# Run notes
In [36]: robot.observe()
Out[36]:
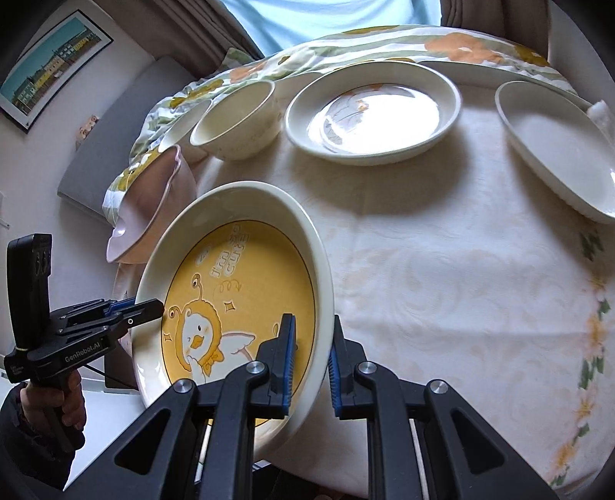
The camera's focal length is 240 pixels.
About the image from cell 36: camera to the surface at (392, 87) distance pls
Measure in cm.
Around 19.7 centimetres.
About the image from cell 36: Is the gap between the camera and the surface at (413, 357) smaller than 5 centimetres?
No.
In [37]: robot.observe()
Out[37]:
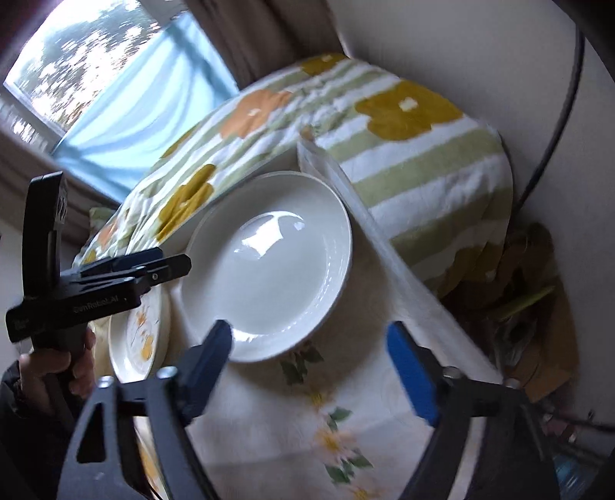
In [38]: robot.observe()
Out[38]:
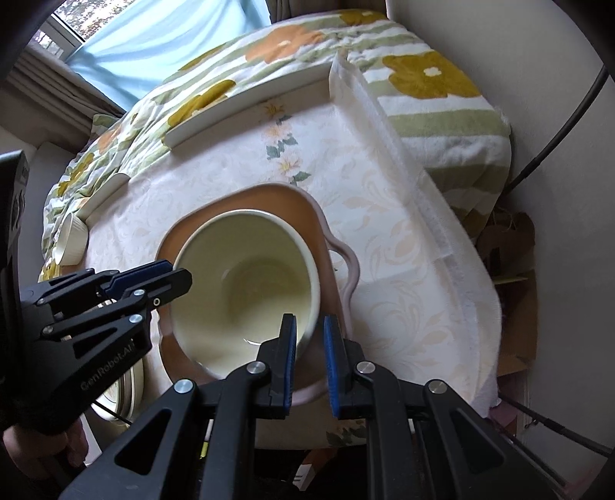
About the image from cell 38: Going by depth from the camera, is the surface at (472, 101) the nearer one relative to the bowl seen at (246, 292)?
No.
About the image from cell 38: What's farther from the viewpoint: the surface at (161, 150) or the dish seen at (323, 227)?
The surface at (161, 150).
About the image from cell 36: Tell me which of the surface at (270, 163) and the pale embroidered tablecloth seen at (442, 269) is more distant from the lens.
The surface at (270, 163).
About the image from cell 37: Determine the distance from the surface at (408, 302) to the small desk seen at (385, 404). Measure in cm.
Around 7.6 centimetres.
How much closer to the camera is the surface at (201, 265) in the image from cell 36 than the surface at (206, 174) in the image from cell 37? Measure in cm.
47.5 centimetres.
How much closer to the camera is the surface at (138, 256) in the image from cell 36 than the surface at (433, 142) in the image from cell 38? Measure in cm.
17.6 centimetres.
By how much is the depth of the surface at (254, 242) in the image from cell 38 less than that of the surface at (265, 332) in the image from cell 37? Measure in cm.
4.4 centimetres.
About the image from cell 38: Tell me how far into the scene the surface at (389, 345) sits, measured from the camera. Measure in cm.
Around 16.7 centimetres.
